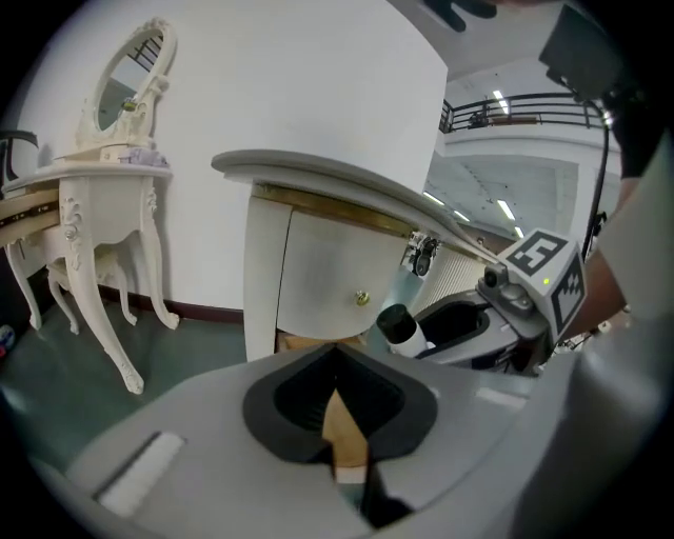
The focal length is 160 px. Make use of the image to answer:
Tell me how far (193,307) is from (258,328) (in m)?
0.679

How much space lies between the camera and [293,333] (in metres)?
0.292

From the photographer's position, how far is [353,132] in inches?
23.24

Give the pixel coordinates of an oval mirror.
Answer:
(124, 90)

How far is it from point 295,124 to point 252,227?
1.917 feet

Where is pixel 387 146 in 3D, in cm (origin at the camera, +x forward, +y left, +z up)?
(66.2, -25.8, 61.8)

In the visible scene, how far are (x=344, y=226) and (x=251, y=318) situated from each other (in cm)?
29.3

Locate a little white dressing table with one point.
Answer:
(105, 199)

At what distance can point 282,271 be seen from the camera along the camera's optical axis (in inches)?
9.98

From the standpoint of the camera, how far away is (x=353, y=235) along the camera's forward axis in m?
0.224

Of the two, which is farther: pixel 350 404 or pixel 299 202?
pixel 299 202

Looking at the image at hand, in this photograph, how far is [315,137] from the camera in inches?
22.07

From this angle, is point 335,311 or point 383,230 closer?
point 383,230

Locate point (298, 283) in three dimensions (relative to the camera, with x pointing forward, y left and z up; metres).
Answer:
(0.253, 0.060, -0.022)

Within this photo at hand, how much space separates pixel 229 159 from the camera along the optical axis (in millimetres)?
140

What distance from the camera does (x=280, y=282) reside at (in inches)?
10.32

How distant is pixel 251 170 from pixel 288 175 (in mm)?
47

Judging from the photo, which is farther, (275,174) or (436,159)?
(436,159)

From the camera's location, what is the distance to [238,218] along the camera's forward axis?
60.3 cm
